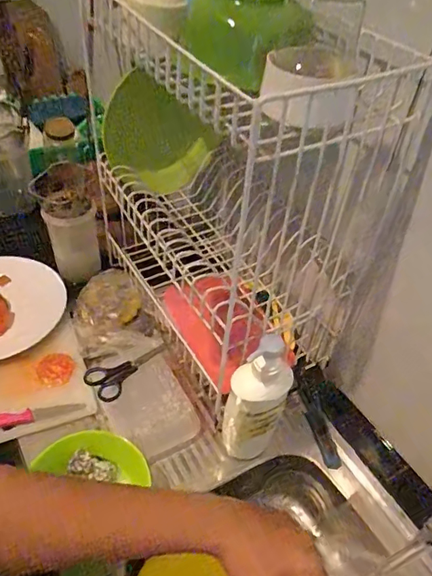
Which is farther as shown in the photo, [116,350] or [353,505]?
[116,350]

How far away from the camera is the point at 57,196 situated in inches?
33.13

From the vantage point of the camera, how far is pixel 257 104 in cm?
36.3

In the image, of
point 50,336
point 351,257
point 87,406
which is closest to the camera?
point 351,257

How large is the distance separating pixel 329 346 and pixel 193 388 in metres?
0.228

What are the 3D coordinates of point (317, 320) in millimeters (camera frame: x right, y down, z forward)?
(156, 50, 715)

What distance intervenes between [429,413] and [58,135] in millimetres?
897

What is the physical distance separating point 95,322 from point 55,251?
0.556ft

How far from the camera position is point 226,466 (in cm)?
68.7

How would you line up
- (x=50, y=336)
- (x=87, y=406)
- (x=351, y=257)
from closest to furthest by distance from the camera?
1. (x=351, y=257)
2. (x=87, y=406)
3. (x=50, y=336)

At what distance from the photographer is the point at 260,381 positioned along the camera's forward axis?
0.556 meters

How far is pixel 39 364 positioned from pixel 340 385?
1.615 ft

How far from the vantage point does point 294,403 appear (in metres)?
0.765

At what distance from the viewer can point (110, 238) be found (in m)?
0.879

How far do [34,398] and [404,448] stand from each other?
584 mm

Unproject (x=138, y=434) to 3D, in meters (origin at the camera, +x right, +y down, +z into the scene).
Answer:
(-0.109, 0.206, 0.646)

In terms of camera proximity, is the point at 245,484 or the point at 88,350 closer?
the point at 245,484

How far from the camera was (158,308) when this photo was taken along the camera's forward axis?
79.6 centimetres

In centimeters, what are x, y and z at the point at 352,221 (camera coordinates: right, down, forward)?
(16.6, -8.0, 56.6)

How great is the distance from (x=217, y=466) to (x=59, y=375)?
0.950 feet

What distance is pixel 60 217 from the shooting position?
2.743 ft

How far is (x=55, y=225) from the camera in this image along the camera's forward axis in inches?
32.95
